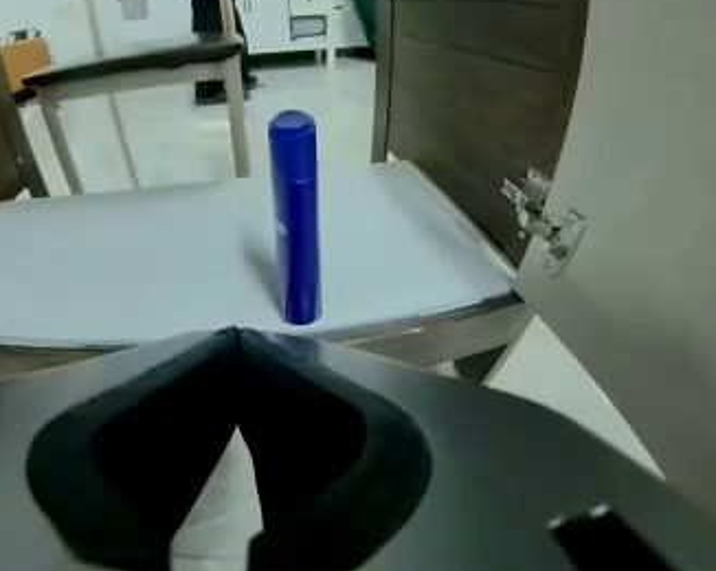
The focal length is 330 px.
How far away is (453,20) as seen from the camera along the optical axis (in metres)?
0.320

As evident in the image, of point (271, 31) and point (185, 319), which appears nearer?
point (185, 319)

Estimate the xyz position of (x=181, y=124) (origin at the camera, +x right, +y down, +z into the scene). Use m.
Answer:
(-0.702, -0.637, 1.098)

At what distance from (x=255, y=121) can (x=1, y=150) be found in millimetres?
1056

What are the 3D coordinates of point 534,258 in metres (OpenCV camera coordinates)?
(0.161, -0.017, 0.311)

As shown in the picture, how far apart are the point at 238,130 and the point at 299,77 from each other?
1.632 metres

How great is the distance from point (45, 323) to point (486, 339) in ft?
1.456

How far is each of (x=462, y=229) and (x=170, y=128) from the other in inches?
47.71

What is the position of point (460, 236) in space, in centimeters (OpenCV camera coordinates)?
(11.8, -5.2, 39.4)

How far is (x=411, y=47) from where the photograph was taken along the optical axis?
0.422 meters

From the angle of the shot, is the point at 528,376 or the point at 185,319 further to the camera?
the point at 528,376

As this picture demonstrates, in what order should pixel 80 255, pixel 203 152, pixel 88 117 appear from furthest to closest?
1. pixel 88 117
2. pixel 203 152
3. pixel 80 255

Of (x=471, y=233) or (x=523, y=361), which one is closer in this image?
(x=471, y=233)

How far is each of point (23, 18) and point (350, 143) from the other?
311.8 cm

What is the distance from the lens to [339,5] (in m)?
2.045

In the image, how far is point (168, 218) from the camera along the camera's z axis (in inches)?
14.52

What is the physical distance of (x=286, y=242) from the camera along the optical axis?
23.4 centimetres

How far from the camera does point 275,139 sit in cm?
18.5

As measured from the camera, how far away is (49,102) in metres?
0.314

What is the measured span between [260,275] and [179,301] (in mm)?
84

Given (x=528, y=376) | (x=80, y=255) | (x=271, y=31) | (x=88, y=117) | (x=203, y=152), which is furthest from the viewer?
(x=271, y=31)

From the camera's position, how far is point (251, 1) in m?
1.542

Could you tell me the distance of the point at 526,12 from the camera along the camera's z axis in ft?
0.760
